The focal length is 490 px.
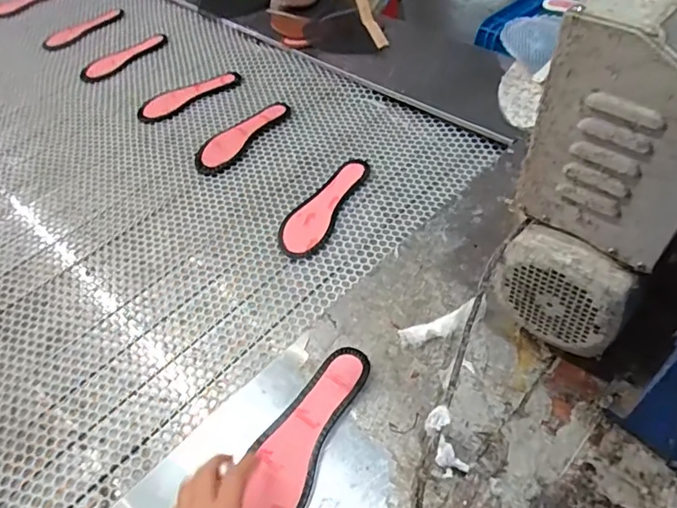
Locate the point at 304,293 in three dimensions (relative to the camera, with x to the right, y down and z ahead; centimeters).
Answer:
(-5.0, 5.7, 72.0)

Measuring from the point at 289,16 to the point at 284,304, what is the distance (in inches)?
31.41

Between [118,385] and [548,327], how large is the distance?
545 mm

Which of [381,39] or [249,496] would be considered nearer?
[249,496]

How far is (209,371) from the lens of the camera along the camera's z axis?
65.7 cm

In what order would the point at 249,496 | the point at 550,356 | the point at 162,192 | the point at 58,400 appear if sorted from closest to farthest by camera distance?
the point at 249,496, the point at 550,356, the point at 58,400, the point at 162,192

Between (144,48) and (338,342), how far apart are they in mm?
970

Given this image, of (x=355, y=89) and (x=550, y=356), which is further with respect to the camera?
(x=355, y=89)

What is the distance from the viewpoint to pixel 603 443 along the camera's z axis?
506mm

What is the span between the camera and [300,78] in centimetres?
106.5

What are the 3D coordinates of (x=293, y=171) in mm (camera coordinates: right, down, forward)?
(-82, -149, 890)

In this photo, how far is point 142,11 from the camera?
1323mm

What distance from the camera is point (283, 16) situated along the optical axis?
46.53 inches

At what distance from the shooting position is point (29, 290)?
0.763m

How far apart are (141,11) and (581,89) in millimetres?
1290

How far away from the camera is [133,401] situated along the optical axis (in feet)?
2.092

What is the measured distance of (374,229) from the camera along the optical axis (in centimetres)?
79.2

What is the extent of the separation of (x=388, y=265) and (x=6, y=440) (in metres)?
0.537

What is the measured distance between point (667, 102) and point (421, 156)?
1.808 ft

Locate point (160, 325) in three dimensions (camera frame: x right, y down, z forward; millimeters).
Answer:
(-258, 103, 714)

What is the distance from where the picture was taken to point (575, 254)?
0.474 m

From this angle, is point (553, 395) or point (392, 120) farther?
point (392, 120)

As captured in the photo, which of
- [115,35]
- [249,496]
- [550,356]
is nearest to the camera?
[249,496]
